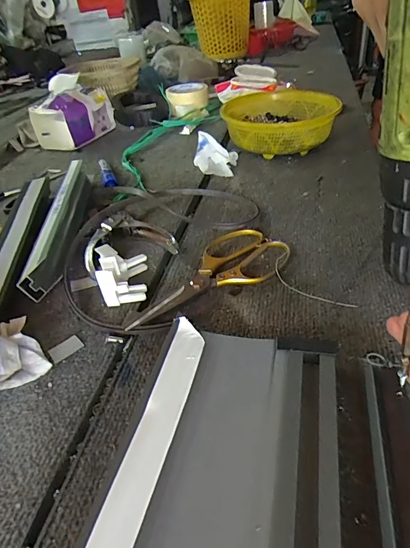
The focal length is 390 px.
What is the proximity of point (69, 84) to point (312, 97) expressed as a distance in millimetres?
480

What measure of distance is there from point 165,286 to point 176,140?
0.467 metres

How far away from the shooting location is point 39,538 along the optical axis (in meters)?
0.227

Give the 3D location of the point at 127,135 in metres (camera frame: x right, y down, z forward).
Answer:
(-0.165, -0.294, 0.838)

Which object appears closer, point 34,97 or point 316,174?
point 316,174

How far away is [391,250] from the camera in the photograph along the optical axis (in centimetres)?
20.8

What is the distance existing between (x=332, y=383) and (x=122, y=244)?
29.4cm

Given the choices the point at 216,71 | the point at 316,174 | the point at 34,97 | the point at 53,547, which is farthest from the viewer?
the point at 34,97

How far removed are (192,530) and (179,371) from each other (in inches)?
3.99

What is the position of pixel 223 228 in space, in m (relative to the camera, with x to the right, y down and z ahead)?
(0.023, -0.055, 0.475)

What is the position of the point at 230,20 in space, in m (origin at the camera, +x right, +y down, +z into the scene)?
(0.086, -0.845, 1.320)

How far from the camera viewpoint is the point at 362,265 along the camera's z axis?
1.341 ft

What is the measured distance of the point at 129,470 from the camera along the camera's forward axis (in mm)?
224

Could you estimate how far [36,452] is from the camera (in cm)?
26.9

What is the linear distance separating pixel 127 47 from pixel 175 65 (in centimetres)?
46.4

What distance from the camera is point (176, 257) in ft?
1.452

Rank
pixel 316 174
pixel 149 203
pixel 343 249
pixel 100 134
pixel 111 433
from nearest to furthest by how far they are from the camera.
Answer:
1. pixel 111 433
2. pixel 343 249
3. pixel 149 203
4. pixel 316 174
5. pixel 100 134

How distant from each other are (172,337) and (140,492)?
11.3 centimetres

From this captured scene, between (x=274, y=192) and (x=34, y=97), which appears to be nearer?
(x=274, y=192)

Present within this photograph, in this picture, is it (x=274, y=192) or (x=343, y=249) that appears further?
(x=274, y=192)

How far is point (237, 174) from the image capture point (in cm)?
61.8

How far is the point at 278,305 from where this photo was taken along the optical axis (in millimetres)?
370

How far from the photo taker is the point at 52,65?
239.8 centimetres
